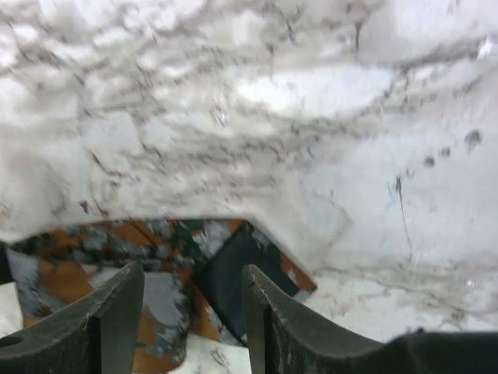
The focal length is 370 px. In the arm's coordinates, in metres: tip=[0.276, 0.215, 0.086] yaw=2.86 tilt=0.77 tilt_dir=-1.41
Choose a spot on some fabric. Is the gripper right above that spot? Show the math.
Fabric: pixel (58, 265)
Where the gripper would land: (239, 239)
Error right in the picture ~ -0.087 m
Error up in the picture ~ -0.011 m
Picture right, in the arm's axes = (cos(yaw), sin(yaw)) = (cos(2.86), sin(2.86)) = (-0.961, 0.278)
Picture up, in the arm's axes = (-sin(yaw), cos(yaw)) = (-0.278, -0.961)
Move = error right * picture right + error up * picture up = -0.087 * (-0.961, 0.278) + (-0.011) * (-0.278, -0.961) = (0.087, -0.014) m
New position = tip + move = (0.276, 0.215) + (0.087, -0.014) = (0.363, 0.201) m
Length of the move = sqrt(0.087**2 + (-0.014)**2) = 0.088 m
Lined up (within 0.02 m)? 0.088 >= 0.02, so no
